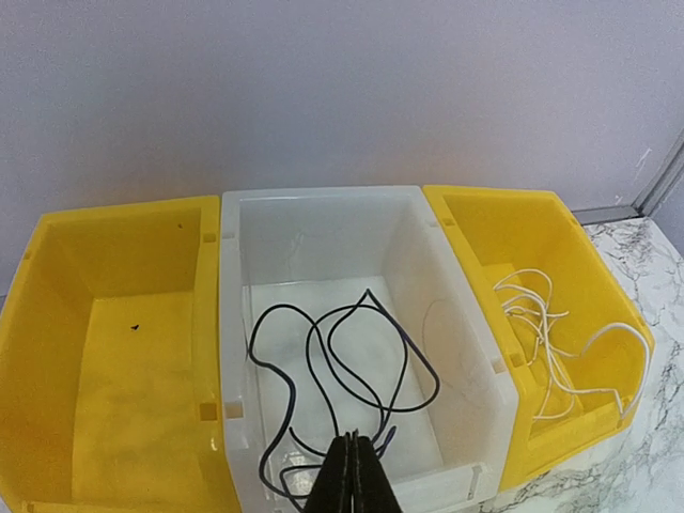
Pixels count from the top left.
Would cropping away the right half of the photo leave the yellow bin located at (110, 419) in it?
yes
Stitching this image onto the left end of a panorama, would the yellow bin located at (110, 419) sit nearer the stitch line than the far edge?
no
